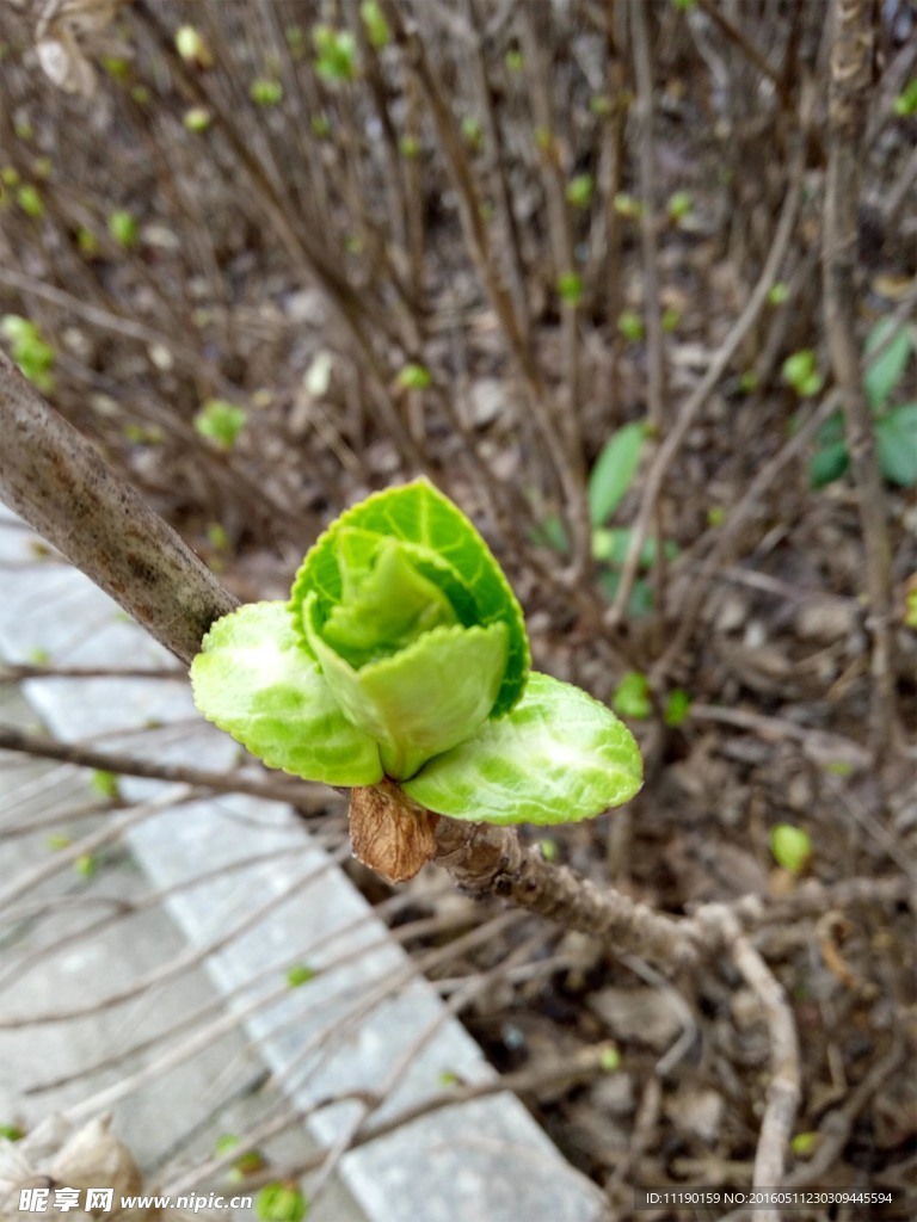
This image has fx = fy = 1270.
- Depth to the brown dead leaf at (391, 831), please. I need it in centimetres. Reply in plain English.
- Depth: 11.9 cm.
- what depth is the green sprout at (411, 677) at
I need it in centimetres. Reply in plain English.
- Approximately 10.4 cm.
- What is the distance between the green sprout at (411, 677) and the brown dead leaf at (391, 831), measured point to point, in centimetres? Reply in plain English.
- Roughly 2.2 cm in a straight line.
